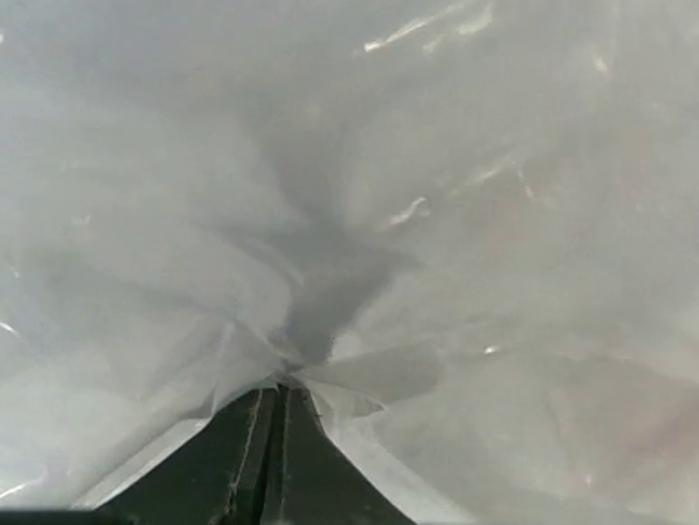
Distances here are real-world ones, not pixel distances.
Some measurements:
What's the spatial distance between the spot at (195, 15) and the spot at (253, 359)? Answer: 6.6 centimetres
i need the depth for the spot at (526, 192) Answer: 11.3 centimetres
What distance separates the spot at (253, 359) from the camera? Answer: 13.3 centimetres
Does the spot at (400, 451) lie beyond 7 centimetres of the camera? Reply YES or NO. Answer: YES
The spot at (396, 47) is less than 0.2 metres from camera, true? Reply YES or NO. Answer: YES
